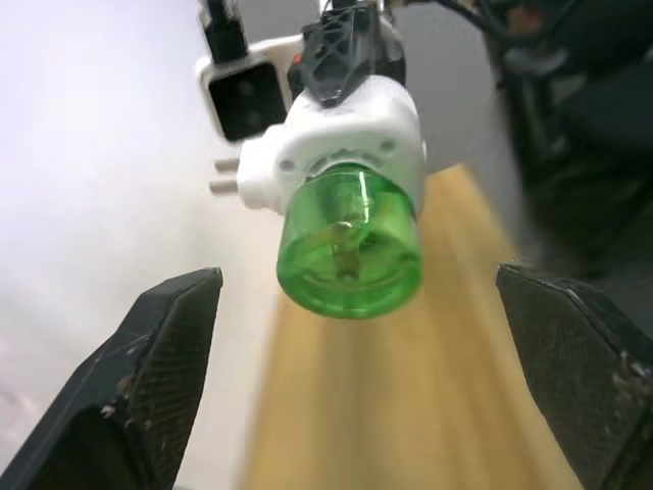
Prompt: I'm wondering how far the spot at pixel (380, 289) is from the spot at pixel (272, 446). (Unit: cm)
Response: 30.1 cm

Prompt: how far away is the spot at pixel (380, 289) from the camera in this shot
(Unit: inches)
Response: 4.7 in

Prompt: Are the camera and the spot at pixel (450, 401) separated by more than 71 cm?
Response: no

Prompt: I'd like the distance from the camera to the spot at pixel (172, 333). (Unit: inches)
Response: 2.8 in

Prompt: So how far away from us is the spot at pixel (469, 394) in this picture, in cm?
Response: 31.0 cm

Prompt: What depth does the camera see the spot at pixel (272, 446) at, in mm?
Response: 361 mm

